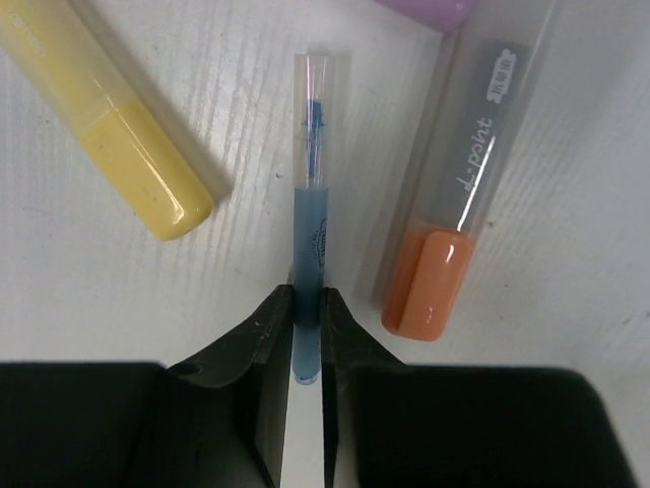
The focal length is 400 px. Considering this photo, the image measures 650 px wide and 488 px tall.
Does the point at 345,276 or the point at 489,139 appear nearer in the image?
the point at 489,139

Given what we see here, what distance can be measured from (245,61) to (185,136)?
32 millimetres

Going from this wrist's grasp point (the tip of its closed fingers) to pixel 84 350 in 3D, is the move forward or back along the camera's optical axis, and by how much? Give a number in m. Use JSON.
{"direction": "forward", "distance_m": 0.025}

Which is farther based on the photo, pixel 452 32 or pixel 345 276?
pixel 345 276

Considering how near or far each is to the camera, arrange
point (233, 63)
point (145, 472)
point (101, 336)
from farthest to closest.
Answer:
point (101, 336)
point (233, 63)
point (145, 472)

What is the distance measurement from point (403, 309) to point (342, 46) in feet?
0.281

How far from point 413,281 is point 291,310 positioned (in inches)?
1.65

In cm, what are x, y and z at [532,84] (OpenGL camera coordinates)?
(6.3, 4.9, -11.7)

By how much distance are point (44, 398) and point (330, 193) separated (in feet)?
0.365

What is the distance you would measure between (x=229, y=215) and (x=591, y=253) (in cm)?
12.9

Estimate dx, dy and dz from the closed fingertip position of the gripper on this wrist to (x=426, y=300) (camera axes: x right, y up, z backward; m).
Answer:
(0.041, 0.000, 0.017)

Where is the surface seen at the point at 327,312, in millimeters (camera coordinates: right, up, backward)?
(2, -18, -114)

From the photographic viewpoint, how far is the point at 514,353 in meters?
0.158

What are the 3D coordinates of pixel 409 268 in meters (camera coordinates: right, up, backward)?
(0.029, -0.006, -0.131)

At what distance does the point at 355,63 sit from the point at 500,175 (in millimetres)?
59

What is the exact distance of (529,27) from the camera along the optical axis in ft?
0.358

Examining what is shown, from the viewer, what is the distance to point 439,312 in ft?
0.440

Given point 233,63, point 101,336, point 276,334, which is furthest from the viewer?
point 101,336

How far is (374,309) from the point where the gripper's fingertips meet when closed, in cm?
2.7

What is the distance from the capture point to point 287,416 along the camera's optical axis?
0.594 ft

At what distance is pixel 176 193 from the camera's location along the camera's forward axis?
0.123 meters

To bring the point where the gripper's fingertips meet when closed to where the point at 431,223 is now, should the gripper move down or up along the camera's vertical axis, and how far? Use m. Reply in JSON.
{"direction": "up", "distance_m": 0.025}

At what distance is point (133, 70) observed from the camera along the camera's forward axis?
124mm

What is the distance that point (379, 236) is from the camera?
0.141 m

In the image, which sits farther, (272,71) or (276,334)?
(272,71)

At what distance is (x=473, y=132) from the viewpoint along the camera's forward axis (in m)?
0.118

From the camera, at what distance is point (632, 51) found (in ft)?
0.367
